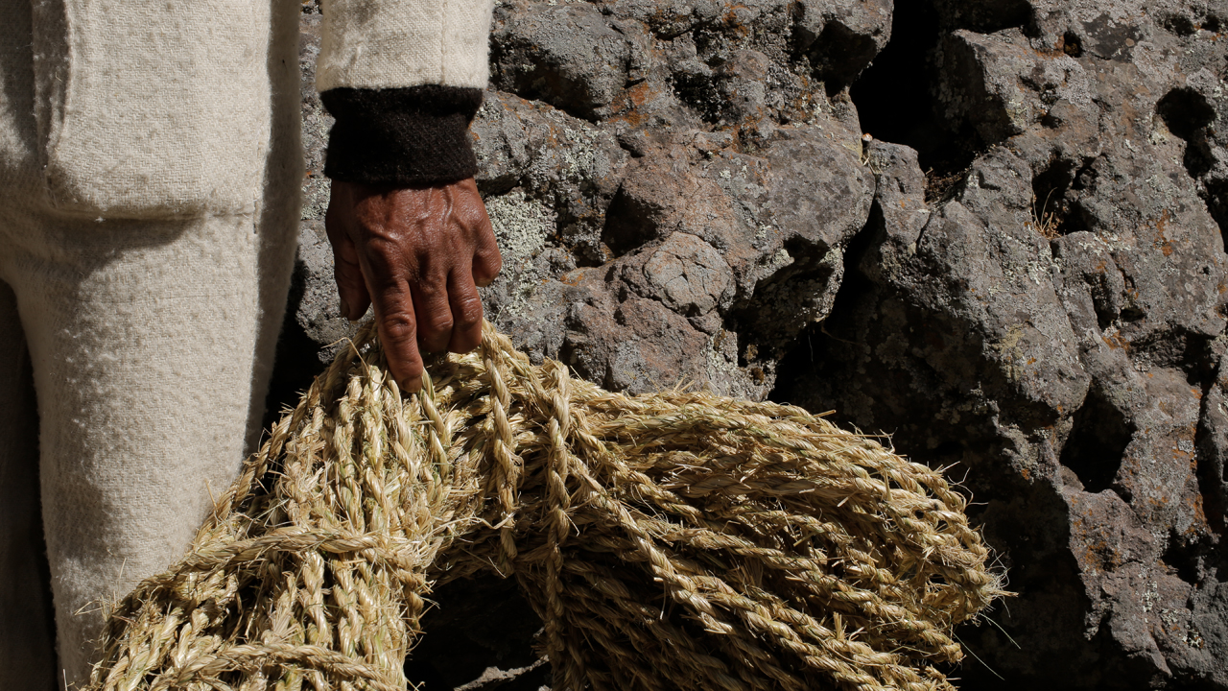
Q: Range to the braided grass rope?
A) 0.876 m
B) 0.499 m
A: A
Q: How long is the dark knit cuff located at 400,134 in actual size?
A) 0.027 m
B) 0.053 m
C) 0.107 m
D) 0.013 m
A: C
